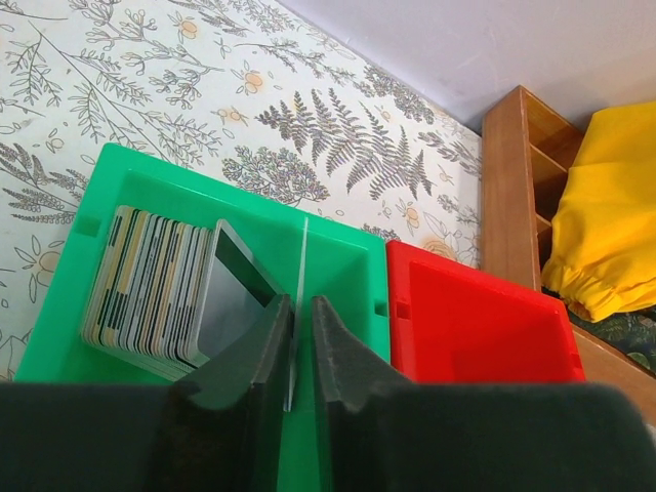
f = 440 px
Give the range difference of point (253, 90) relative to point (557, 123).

-0.14 m

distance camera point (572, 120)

0.47 m

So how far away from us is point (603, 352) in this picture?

0.31 m

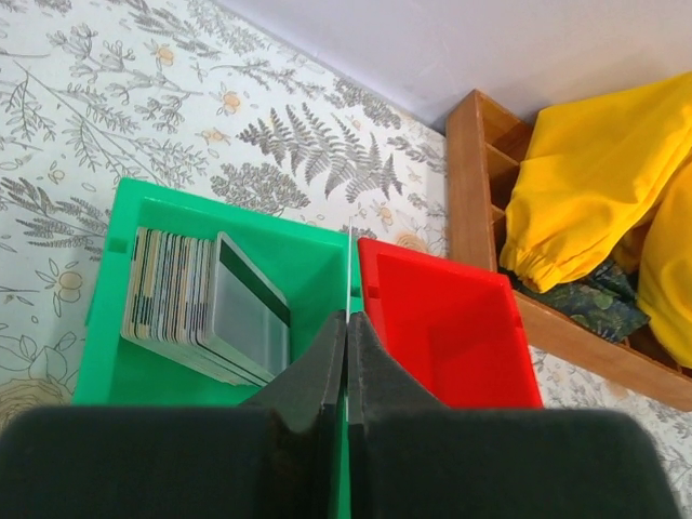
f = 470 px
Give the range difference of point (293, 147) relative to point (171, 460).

0.35 m

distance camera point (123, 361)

0.24 m

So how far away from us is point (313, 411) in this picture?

0.08 m

